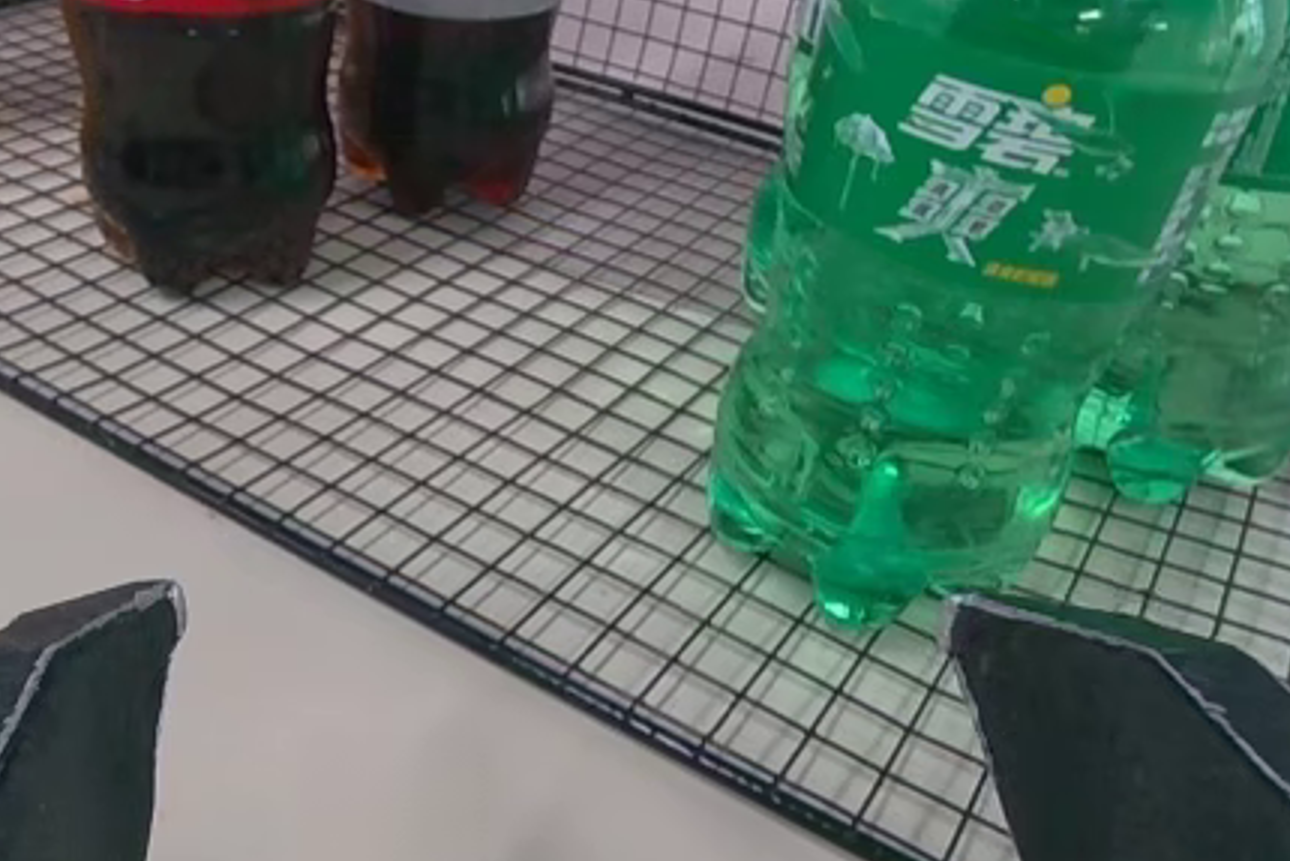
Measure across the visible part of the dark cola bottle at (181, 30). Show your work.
Physical size ≈ 5.8 cm
Endpoints: (69, 31), (330, 29)
Size in pixels = √((330 - 69)² + (31 - 29)²) = 261 px
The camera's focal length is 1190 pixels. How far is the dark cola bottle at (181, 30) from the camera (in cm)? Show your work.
Depth = focal length · physical size / size in pixels = 1190 · 5.8 / 261 = 26.4 cm
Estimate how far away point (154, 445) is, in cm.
24.1
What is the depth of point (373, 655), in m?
0.200
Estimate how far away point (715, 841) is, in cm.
17.7
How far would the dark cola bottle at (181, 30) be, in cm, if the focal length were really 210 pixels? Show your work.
Depth = focal length · physical size / size in pixels = 210 · 5.8 / 261 = 4.7 cm
